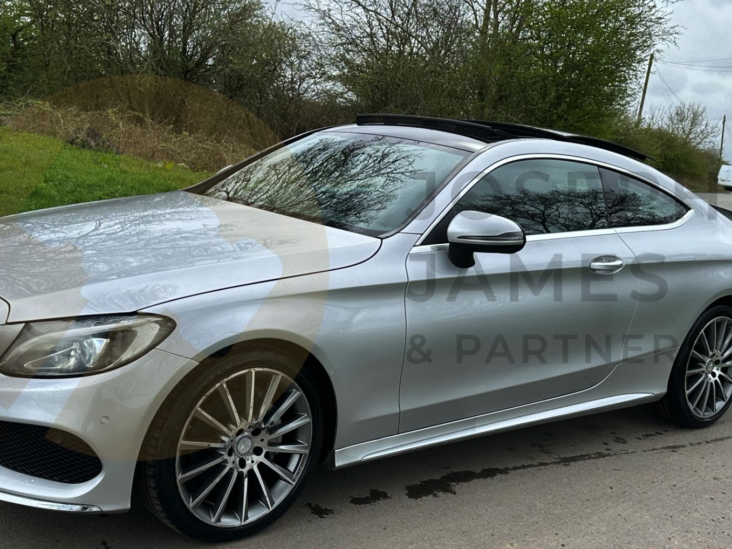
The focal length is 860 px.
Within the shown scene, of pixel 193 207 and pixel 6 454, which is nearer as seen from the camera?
pixel 6 454

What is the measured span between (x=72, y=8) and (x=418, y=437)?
39.1 feet

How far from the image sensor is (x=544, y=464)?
14.8 feet

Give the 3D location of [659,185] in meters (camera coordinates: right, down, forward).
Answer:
(1.72, -0.52, 5.11)

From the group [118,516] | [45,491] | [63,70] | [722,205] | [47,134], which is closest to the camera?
[45,491]

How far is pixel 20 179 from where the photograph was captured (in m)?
11.9

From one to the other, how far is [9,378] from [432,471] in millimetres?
2143

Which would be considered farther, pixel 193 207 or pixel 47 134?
pixel 47 134

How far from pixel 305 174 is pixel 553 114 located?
680 inches

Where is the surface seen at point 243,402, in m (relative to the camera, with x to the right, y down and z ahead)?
(-0.46, 0.48, 3.24)

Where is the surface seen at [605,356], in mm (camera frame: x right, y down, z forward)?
(1238, 426, 4516)

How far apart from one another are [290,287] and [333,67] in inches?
775

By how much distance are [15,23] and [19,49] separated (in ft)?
2.19

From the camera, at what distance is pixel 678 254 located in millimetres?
4868

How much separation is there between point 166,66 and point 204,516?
18943 millimetres

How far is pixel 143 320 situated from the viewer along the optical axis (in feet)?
9.71

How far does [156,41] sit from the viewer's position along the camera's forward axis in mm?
20552

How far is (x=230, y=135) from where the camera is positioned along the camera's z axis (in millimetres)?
21630

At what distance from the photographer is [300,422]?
11.2ft

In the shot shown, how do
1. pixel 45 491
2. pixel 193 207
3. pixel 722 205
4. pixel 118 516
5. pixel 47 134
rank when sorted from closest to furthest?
pixel 45 491
pixel 118 516
pixel 193 207
pixel 47 134
pixel 722 205

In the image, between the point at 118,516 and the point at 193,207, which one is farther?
the point at 193,207

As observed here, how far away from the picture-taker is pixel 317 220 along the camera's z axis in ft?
12.8

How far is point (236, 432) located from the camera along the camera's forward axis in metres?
3.25
